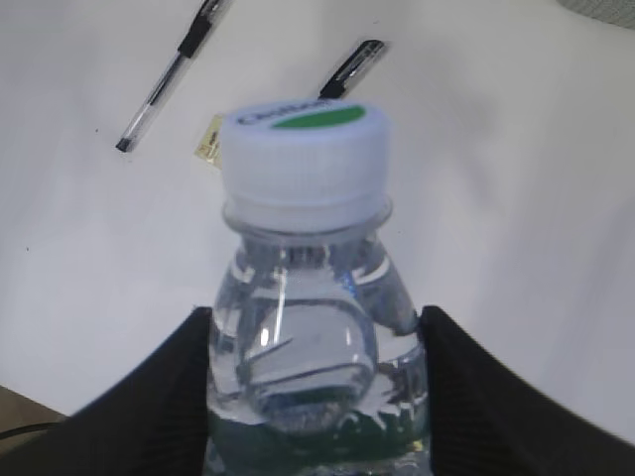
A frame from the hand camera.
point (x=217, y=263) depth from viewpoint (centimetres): 34.6
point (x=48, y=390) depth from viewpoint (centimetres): 36.6
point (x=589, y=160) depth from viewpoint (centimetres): 31.0
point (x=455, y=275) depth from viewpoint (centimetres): 32.0
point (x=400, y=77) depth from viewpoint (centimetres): 33.0
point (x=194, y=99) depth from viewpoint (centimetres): 35.3
